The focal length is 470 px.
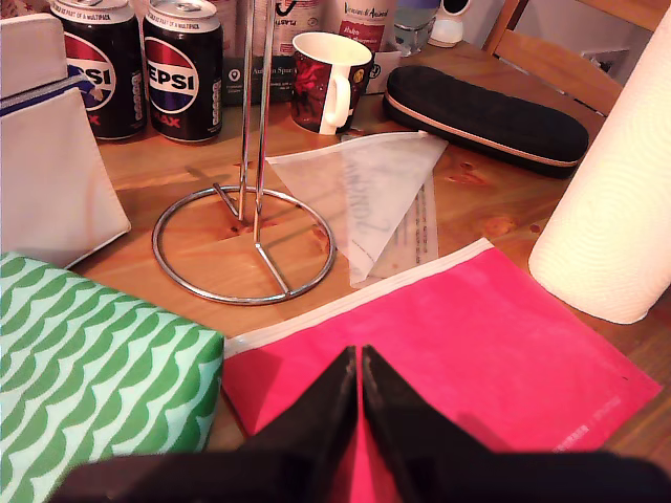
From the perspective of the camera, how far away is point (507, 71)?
0.668 metres

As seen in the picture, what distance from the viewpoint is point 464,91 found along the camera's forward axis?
51.4 cm

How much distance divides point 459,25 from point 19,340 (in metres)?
0.760

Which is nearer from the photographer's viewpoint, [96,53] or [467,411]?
[467,411]

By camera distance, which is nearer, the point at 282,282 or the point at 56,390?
the point at 56,390

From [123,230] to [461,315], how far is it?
23.5cm

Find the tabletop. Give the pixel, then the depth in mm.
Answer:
(494,200), 431 mm

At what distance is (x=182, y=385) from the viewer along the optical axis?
0.680ft

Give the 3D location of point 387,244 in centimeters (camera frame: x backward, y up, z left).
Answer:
(-36.1, 1.0, -3.4)

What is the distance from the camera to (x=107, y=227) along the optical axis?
1.009 ft

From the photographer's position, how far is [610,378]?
310 millimetres

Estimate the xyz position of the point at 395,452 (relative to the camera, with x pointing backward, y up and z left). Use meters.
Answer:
(-0.081, -0.033, -0.009)

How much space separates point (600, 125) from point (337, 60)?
350 millimetres

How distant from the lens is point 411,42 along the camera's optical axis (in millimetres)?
681

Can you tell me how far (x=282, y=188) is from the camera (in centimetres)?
38.5

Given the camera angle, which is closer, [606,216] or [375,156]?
[606,216]

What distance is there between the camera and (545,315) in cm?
33.9

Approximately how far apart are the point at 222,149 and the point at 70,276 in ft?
0.651
